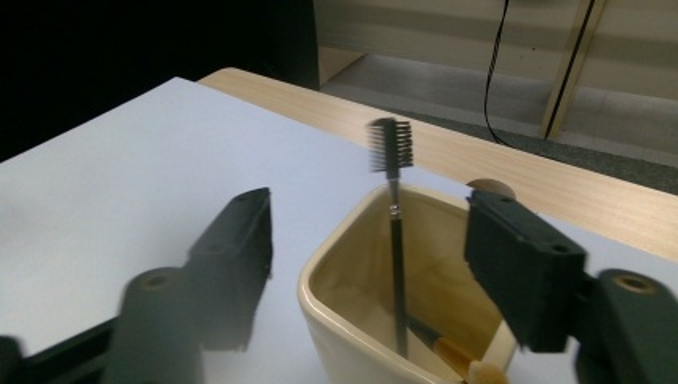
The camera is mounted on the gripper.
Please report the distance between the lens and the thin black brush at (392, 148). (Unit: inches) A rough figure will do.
6

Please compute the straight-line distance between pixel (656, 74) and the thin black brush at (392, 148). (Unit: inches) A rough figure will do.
53

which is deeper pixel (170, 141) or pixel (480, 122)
pixel (480, 122)

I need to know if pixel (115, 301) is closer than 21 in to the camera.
yes

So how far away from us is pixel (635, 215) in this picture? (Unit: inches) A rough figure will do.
12

